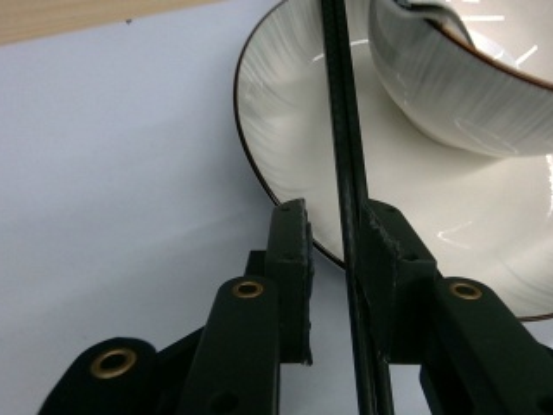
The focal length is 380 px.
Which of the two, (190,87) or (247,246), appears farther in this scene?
(190,87)

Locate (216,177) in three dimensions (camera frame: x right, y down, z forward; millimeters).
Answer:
(-26, -13, 167)

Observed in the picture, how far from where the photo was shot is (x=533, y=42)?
162 mm

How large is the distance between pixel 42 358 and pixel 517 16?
0.236 m

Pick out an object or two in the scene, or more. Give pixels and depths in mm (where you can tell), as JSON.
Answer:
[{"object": "plate", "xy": [495, 241], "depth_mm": 153}, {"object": "chopstick", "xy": [349, 173]}]

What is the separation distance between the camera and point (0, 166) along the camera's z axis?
163 mm

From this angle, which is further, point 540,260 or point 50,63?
point 50,63

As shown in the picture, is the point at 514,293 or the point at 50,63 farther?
the point at 50,63

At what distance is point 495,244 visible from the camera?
152mm

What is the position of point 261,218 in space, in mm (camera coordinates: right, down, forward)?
(-6, 5, 159)

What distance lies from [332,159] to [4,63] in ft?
0.538

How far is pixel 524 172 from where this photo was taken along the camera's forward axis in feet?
0.559

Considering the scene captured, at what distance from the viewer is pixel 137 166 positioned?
0.547ft

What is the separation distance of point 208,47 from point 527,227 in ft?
0.587

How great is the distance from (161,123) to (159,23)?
2.67 inches

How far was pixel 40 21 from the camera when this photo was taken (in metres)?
0.230

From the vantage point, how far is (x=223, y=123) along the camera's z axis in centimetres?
18.0

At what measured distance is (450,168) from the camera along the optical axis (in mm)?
169
